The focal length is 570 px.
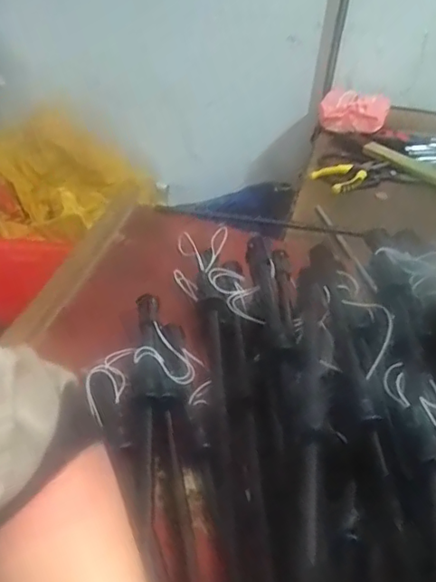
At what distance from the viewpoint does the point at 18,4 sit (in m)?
1.035

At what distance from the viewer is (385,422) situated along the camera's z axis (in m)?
0.409

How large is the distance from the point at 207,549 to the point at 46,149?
1.065 meters

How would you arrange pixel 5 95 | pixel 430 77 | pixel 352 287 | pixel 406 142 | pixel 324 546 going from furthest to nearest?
1. pixel 5 95
2. pixel 430 77
3. pixel 406 142
4. pixel 352 287
5. pixel 324 546

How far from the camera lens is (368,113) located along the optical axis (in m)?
0.983

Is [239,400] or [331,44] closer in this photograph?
[239,400]

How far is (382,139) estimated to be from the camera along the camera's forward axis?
99.6 cm

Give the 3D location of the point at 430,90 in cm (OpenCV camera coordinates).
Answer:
(40.3, -38.1, 110.4)

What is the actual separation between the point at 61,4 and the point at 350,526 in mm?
1054

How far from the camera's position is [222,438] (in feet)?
1.483

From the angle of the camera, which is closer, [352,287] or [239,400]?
[239,400]

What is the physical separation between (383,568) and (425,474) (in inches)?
2.62

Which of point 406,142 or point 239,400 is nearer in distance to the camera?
point 239,400

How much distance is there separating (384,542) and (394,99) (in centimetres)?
96.4

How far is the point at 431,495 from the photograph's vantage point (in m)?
0.369

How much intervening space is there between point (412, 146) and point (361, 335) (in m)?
0.585

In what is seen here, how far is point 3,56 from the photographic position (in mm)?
1169

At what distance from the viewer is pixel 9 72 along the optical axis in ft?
3.919

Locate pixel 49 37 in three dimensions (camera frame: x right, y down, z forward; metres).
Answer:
(-0.330, -0.495, 1.129)

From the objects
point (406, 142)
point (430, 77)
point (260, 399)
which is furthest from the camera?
point (430, 77)

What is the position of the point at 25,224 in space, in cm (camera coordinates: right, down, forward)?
(-44.7, -15.3, 132.4)

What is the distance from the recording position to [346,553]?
374 millimetres

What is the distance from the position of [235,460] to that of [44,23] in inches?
38.37
